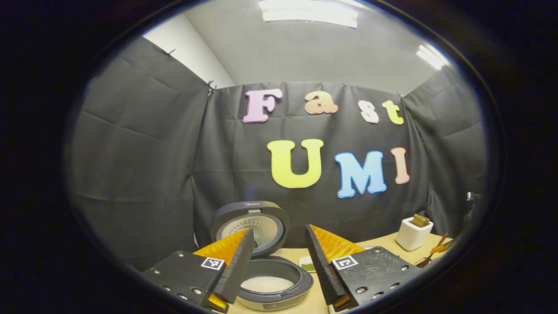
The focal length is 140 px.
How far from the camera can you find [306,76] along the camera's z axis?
2102 mm

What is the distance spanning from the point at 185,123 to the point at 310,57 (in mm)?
2103

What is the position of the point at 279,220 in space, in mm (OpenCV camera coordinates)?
(1, 206, 372)

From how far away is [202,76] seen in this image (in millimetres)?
1319

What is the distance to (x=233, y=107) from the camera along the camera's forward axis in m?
0.969

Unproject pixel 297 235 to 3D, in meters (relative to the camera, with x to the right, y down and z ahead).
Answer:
(0.112, 0.536, 0.732)

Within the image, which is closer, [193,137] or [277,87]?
[193,137]

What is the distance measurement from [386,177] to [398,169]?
0.486ft

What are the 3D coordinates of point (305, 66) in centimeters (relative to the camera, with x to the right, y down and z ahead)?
(44.5, -179.3, 185.0)

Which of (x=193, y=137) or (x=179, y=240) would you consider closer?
(x=179, y=240)

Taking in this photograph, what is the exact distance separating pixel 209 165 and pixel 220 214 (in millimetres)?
635

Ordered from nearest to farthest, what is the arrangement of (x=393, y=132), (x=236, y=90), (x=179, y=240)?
(x=179, y=240) < (x=393, y=132) < (x=236, y=90)

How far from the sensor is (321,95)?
958 mm

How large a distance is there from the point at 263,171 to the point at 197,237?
29.52 inches

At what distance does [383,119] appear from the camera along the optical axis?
86.6cm

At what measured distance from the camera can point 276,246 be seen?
1.269 feet

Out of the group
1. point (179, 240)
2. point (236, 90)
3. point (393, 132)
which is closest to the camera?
point (179, 240)

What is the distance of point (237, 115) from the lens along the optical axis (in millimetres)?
944

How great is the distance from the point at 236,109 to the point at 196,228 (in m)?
1.032

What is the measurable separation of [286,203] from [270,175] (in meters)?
0.214

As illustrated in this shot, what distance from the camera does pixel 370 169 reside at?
2.562ft

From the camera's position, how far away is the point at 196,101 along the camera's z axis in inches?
34.86

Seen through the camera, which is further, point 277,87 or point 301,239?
point 277,87
